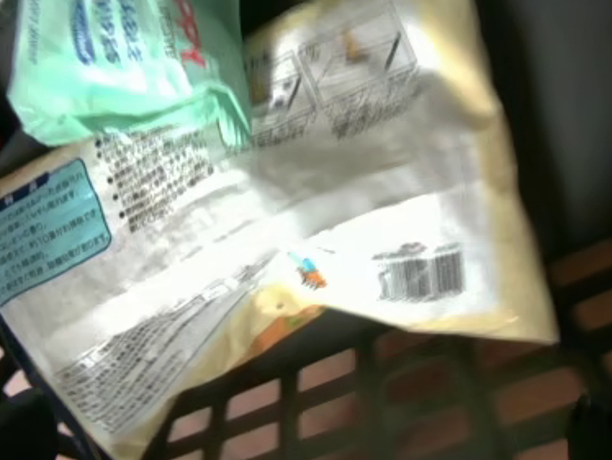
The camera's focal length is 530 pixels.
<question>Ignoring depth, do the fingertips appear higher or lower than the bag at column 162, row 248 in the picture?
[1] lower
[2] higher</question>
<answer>[1]</answer>
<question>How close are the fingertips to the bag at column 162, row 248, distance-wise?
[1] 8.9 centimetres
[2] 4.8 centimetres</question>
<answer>[1]</answer>
